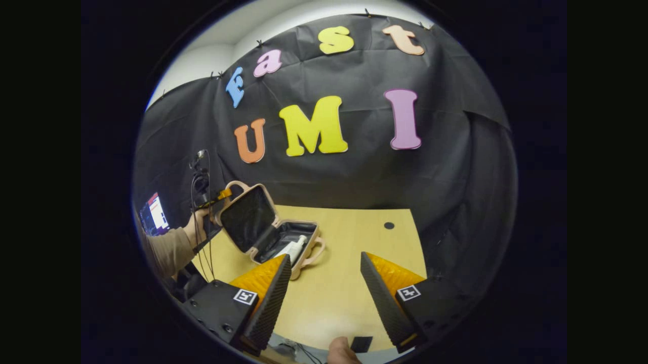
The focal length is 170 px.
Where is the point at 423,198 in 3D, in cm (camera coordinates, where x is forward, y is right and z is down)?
(78.3, 55.4, 1.0)

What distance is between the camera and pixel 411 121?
60.5 cm

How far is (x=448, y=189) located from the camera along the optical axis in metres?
0.711

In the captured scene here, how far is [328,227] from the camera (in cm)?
84.3

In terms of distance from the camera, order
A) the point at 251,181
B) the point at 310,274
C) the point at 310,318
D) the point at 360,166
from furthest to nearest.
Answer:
the point at 251,181, the point at 360,166, the point at 310,274, the point at 310,318

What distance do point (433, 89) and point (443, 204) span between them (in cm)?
69.7

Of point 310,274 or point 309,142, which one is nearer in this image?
point 310,274

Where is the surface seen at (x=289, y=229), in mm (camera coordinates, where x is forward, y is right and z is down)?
(802, -161, 183)

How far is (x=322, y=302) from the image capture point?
1.493ft

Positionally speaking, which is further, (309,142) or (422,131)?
(309,142)

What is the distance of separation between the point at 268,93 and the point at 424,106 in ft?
2.738

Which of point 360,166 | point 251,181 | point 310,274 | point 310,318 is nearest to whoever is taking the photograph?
point 310,318

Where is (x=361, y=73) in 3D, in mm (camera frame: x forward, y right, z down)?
(553, 183, -654)

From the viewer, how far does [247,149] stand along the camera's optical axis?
99.1 centimetres

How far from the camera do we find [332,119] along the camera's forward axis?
0.725 meters

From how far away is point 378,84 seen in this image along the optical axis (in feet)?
1.846

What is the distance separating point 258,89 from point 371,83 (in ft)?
2.132

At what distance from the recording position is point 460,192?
691 millimetres

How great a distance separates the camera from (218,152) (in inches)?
43.41

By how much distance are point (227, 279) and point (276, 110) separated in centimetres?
101.3

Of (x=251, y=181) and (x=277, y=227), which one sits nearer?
(x=277, y=227)

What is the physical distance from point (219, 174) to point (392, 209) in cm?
130.3

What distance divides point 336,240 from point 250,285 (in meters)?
0.681
